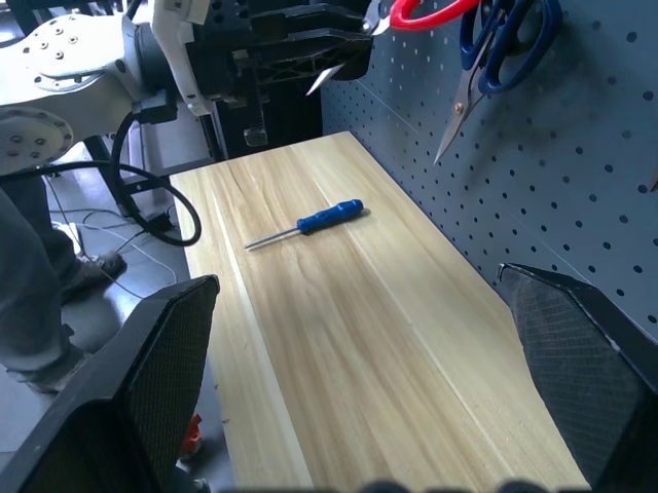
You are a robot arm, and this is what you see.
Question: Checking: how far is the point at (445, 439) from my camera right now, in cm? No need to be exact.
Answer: 32 centimetres.

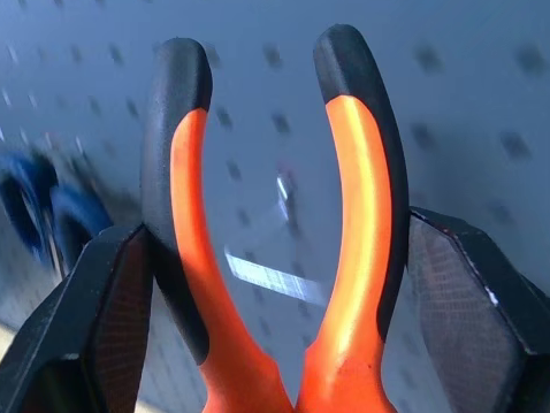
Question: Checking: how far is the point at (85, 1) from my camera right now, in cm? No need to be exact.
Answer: 17 centimetres.

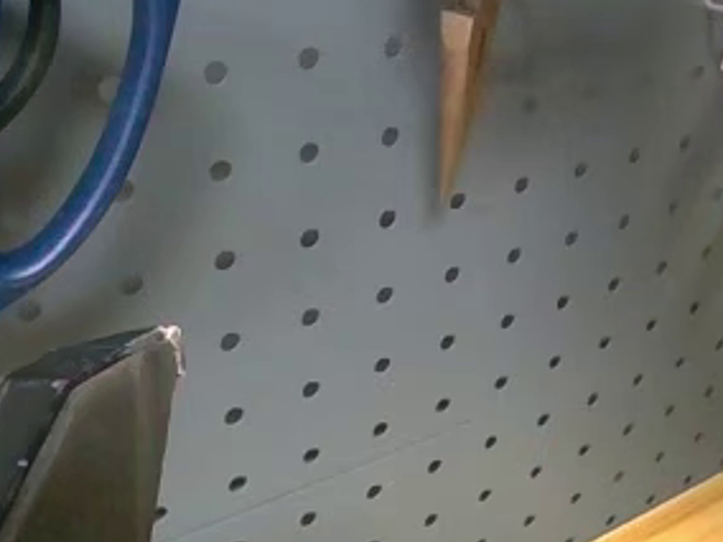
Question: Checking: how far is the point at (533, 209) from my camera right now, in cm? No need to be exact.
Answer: 31 centimetres.

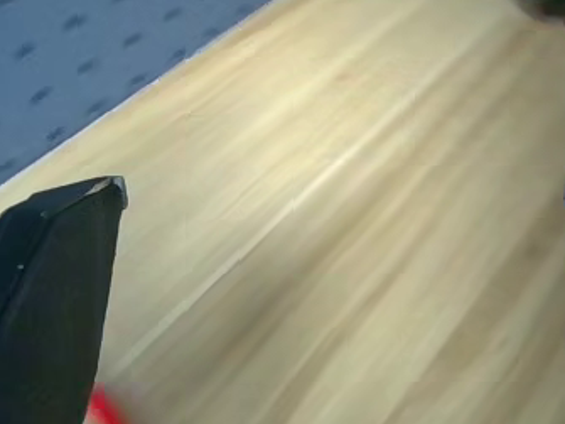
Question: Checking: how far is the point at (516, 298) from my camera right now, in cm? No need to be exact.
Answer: 26 centimetres.

